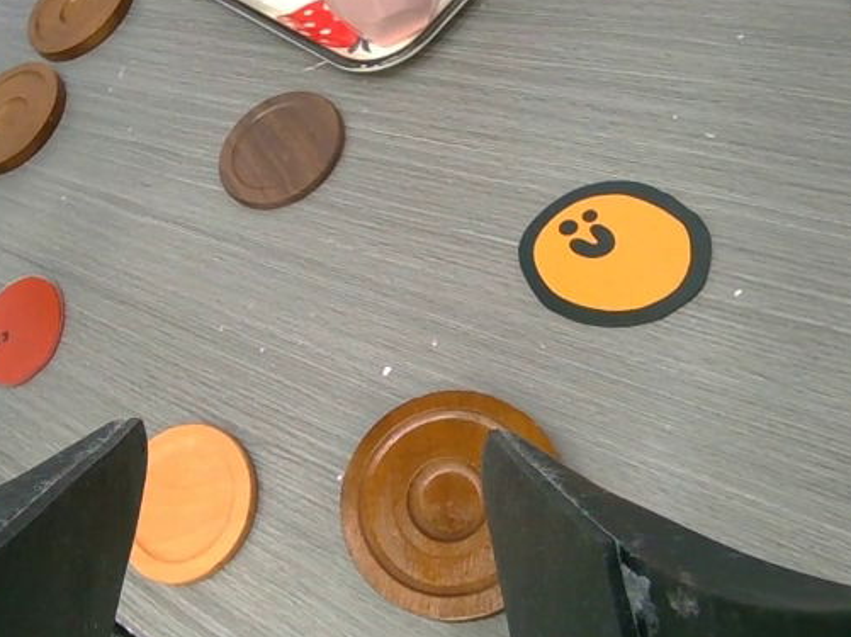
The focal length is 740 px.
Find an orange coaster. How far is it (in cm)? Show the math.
Location: (199, 493)
Opposite edges: (185, 582), (210, 425)
Apparent size = √((210 - 185)² + (582 - 425)²) = 159 px
Real size ≈ 8.7 cm
Depth = focal length × real size / apparent size = 740 × 8.7 / 159 = 40.5 cm
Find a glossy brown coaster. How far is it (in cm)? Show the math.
Location: (415, 518)
Opposite edges: (400, 607), (473, 393)
Apparent size = √((473 - 400)² + (607 - 393)²) = 226 px
Real size ≈ 10.8 cm
Depth = focal length × real size / apparent size = 740 × 10.8 / 226 = 35.4 cm
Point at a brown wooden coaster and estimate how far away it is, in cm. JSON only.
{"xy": [14, 111], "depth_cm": 62.2}
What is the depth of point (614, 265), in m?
0.368
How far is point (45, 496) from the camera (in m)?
0.102
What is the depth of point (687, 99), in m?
0.388
